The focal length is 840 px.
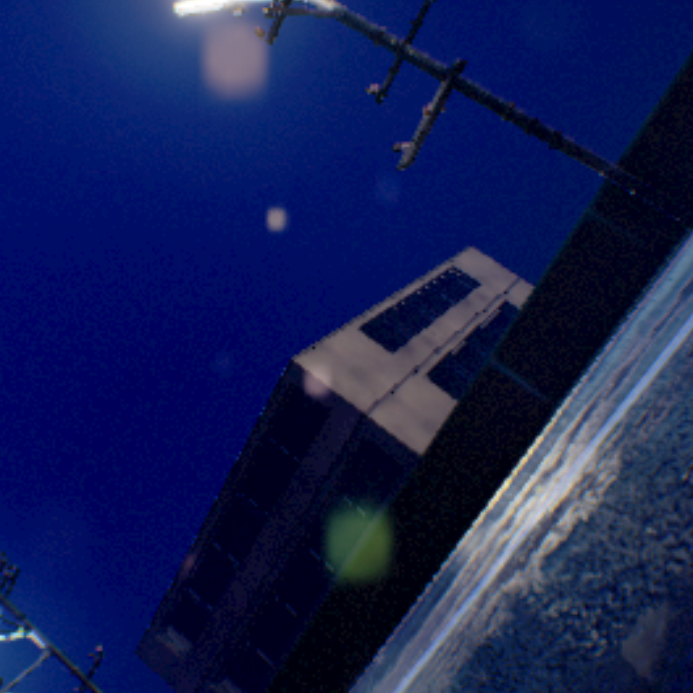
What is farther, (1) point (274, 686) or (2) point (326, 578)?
(2) point (326, 578)

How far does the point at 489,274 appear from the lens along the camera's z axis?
42.3 m

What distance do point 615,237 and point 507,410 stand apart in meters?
3.29

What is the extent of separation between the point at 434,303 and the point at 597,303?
1042 inches

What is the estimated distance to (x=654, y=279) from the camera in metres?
12.2

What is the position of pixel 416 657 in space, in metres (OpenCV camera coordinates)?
(0.55, 2.52, 7.14)

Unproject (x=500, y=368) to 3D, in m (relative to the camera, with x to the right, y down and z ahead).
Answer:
(2.42, 0.30, 13.69)

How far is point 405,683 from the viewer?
644 cm

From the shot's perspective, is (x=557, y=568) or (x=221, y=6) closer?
(x=557, y=568)

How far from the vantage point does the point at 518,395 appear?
1370 cm

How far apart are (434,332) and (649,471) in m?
31.2

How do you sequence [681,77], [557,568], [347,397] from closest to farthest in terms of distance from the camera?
[557,568] → [681,77] → [347,397]

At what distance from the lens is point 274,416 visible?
94.9ft

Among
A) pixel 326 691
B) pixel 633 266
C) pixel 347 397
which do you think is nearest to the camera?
pixel 633 266

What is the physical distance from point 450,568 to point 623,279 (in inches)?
190

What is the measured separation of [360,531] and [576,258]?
1799 centimetres

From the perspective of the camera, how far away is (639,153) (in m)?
11.8

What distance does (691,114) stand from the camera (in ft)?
37.4

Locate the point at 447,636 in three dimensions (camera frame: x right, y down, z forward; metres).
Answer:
(0.66, 1.93, 5.87)

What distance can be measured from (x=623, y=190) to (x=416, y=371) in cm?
1915

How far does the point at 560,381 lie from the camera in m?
13.3

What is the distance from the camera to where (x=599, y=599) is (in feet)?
8.18

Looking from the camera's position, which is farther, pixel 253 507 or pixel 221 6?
pixel 253 507
